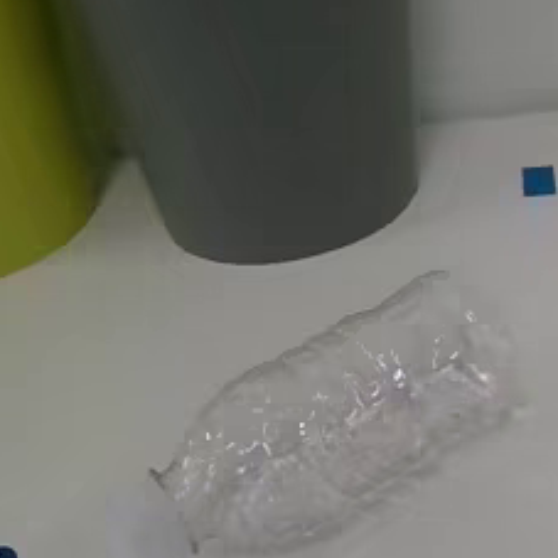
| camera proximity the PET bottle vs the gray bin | The PET bottle. |
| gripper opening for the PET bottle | 70 millimetres. |
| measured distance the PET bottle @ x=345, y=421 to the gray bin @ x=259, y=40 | 197 millimetres. |
